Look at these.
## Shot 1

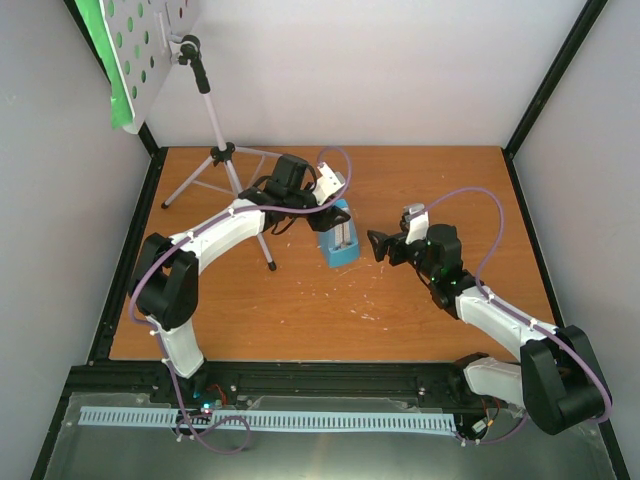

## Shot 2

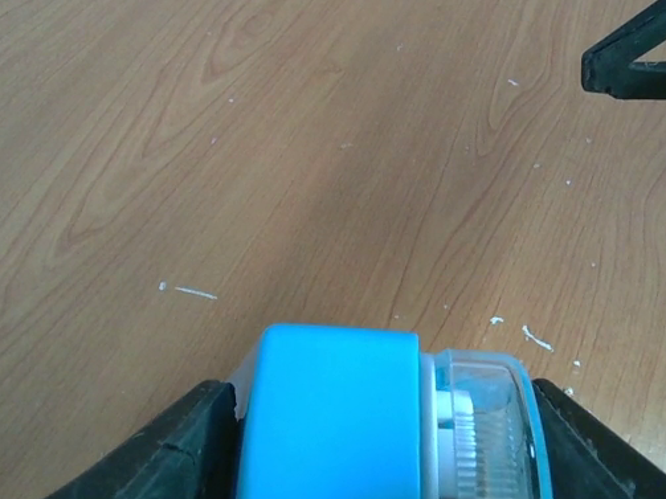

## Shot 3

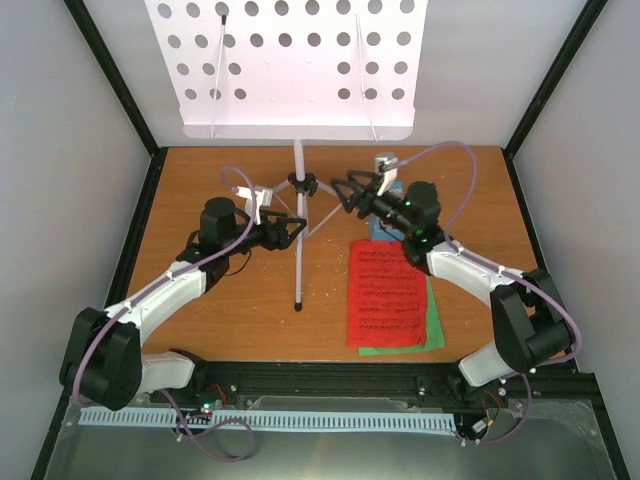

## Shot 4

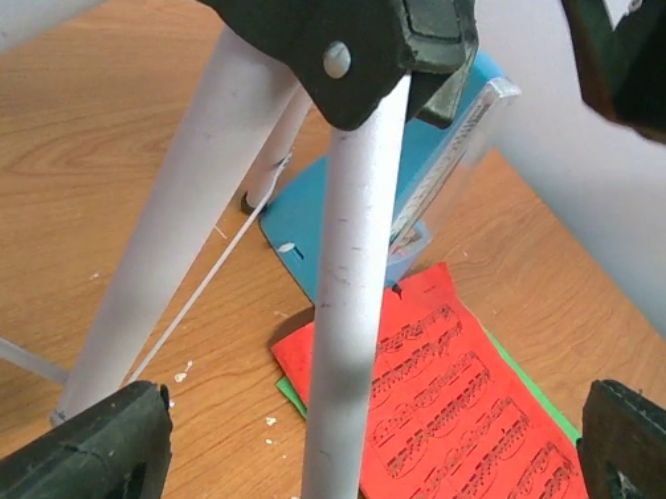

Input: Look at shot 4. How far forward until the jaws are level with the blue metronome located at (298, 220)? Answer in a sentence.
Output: Along the gripper's pointing direction, the blue metronome located at (298, 220) lies ahead of the fingertips by 0.276 m.
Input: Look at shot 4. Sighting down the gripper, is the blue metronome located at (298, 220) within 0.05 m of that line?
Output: no
